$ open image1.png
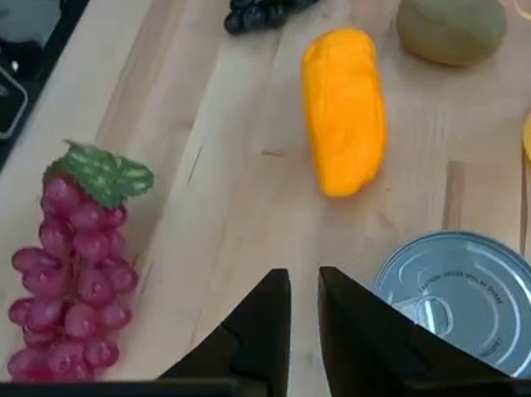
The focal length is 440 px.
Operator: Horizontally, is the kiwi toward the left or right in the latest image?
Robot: right
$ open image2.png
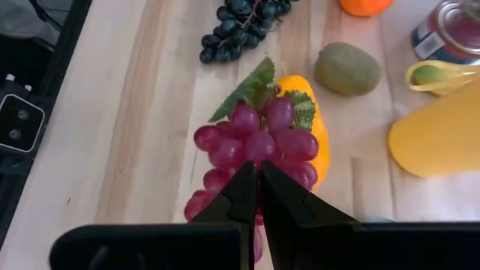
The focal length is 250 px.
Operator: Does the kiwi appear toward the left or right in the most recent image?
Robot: right
